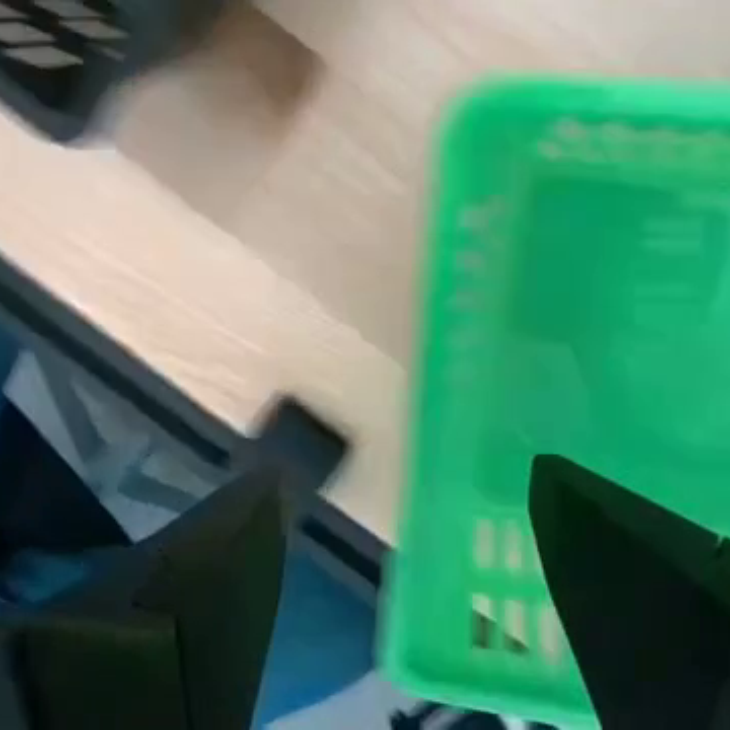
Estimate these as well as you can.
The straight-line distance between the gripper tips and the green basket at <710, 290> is 93 mm.
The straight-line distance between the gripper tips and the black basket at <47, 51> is 102 mm.
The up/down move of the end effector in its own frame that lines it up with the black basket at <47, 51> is 68 mm up.
